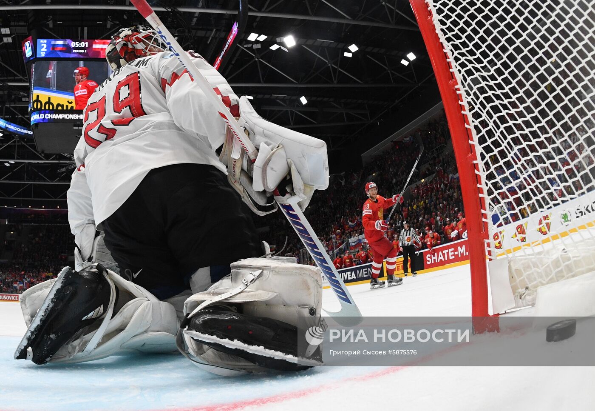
distance from camera to the goalie mask at (x=132, y=45) (centimeters)?
Answer:
258 centimeters
Is the goalie skate at (x=253, y=339) or is the hockey goalie at (x=177, y=228) the farther one from the camera?
Answer:
the hockey goalie
How far from the goalie skate at (x=253, y=339) is the goalie mask at (x=132, y=45) (centimeters)?
Answer:
147 centimeters
the depth at pixel (x=120, y=121) (centimeters)?
Answer:
228 centimeters
How far from the camera would you say pixel (x=120, y=141) is (centimeters)?
Answer:
225 centimeters
Tell me the distance from the camera to pixel (x=226, y=301). Measure in centimeters.
Answer:
170 centimeters
